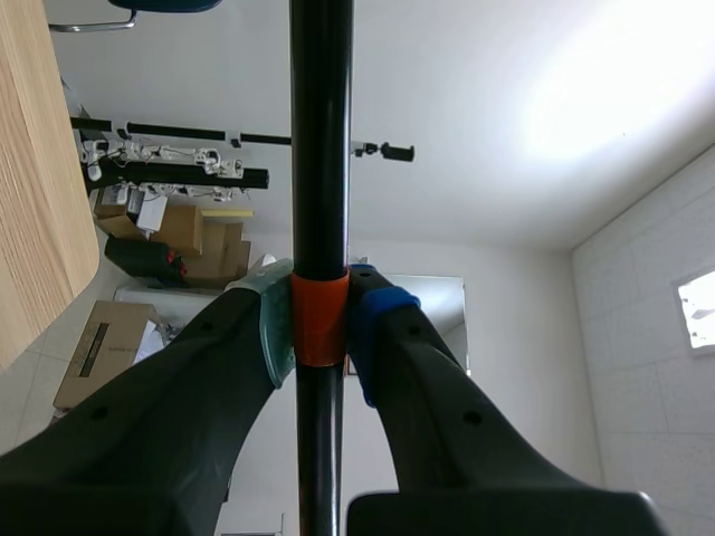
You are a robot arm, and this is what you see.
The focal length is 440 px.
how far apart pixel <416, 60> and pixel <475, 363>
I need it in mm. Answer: 1500 mm
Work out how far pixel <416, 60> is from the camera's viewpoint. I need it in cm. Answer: 130.6 cm
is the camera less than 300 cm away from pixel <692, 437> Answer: Yep
